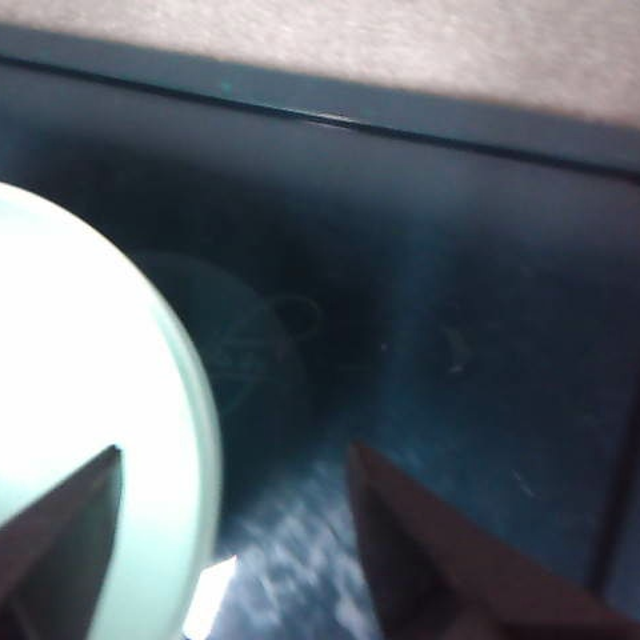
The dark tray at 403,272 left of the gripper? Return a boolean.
false
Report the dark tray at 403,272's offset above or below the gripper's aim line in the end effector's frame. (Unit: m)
For the arm to point straight at the dark tray at 403,272, its up/down shift in the gripper's frame is 0.028 m up.
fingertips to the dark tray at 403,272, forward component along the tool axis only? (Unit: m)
The forward distance from the fingertips along the gripper's pointing direction to the dark tray at 403,272 is 0.041 m.
